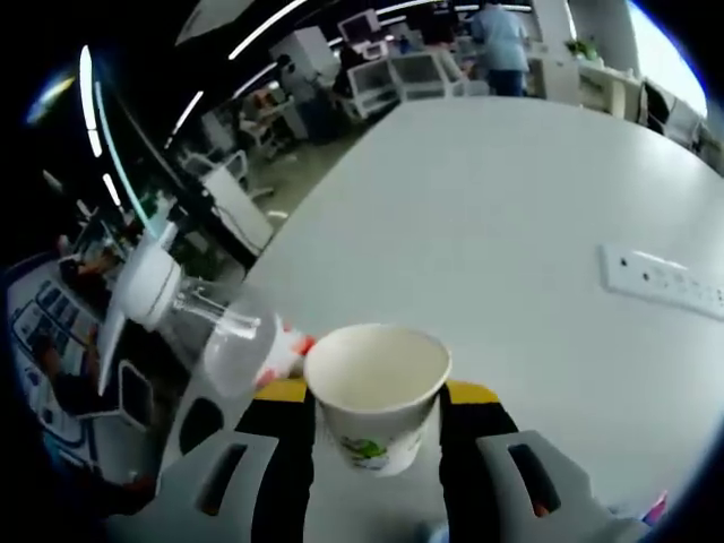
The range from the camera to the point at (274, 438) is 0.06 m.
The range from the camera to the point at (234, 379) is 0.09 m.
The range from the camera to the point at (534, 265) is 0.19 m.
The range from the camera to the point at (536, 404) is 0.12 m.
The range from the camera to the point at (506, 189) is 0.25 m.
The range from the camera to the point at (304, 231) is 0.34 m.
